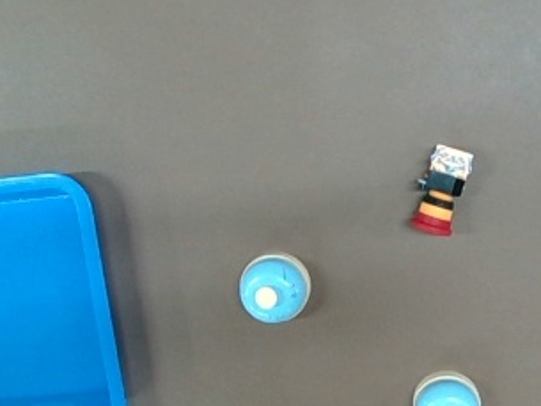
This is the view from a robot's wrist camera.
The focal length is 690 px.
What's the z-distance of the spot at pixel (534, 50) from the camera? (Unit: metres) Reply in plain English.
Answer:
The depth of the spot at pixel (534, 50) is 0.572 metres.
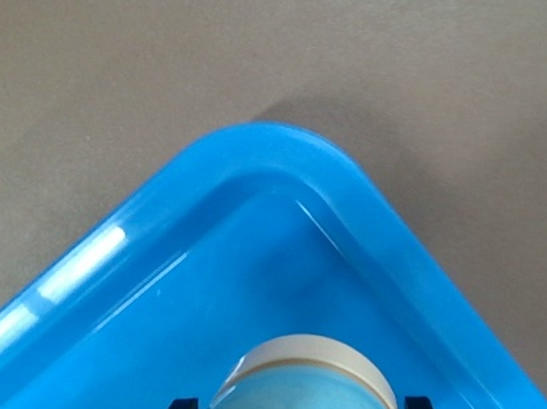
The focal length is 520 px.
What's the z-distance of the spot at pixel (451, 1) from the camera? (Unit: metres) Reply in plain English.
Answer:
The depth of the spot at pixel (451, 1) is 0.165 metres.
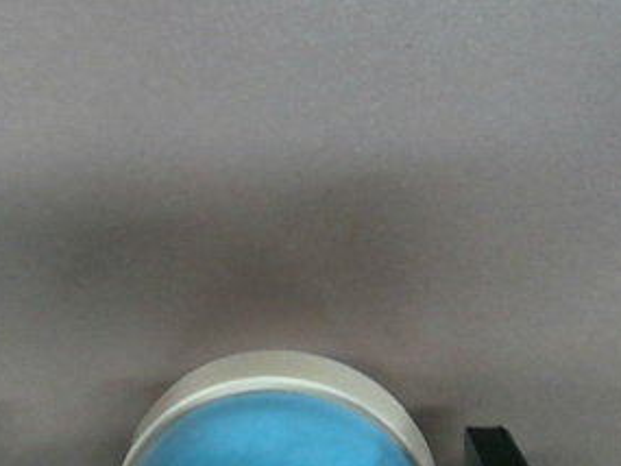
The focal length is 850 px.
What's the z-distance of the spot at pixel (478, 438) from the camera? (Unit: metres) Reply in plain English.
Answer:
The depth of the spot at pixel (478, 438) is 0.149 metres.
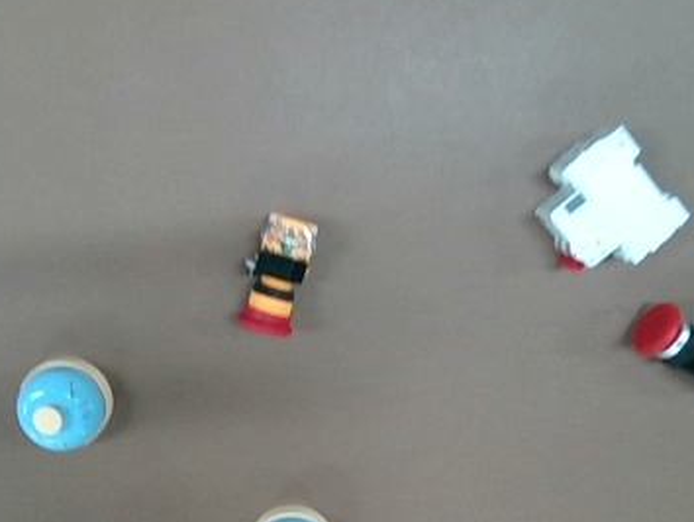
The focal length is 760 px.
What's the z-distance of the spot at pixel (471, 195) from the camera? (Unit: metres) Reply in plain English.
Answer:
The depth of the spot at pixel (471, 195) is 0.515 metres.
